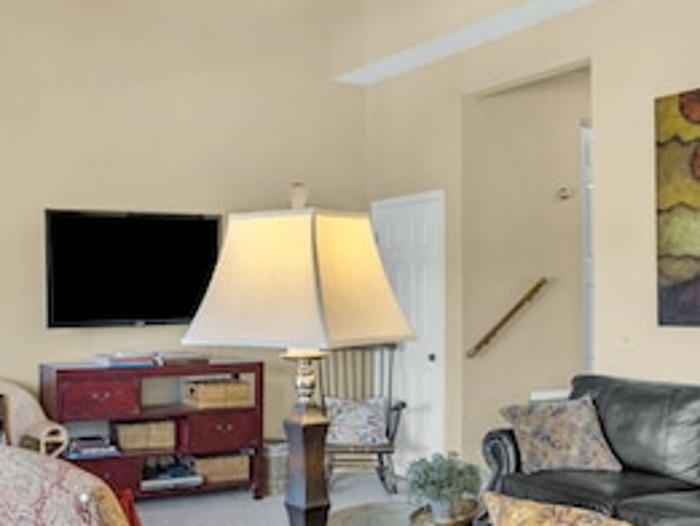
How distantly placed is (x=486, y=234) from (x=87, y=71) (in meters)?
2.89

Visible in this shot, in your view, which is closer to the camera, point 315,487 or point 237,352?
point 315,487

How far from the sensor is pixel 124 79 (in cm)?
612

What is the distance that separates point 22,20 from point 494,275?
3.54m

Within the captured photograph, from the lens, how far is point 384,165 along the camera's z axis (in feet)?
22.5

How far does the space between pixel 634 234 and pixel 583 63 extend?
3.47 ft

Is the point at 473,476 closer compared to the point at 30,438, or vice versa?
the point at 473,476

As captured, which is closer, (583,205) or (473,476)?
(473,476)

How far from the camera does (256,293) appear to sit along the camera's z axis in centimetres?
194

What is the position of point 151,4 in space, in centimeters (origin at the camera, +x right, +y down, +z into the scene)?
(-137, -176, 622)

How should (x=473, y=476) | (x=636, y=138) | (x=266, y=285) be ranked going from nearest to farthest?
1. (x=266, y=285)
2. (x=473, y=476)
3. (x=636, y=138)

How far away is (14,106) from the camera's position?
5.76 m

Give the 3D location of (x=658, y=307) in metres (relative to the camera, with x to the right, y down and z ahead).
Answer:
(1.54, 0.23, 4.90)

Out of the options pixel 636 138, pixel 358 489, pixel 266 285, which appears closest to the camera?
pixel 266 285

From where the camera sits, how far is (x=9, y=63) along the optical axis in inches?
227

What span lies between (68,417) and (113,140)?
74.4 inches

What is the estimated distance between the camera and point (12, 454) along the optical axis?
2090mm

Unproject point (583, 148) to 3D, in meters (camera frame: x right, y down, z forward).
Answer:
(1.58, -0.78, 6.70)

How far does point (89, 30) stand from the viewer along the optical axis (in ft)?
19.7

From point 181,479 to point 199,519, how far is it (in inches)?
16.5

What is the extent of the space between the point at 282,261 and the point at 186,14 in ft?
15.8

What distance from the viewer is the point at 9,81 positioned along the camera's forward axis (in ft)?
18.9

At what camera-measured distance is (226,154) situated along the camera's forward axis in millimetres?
6431
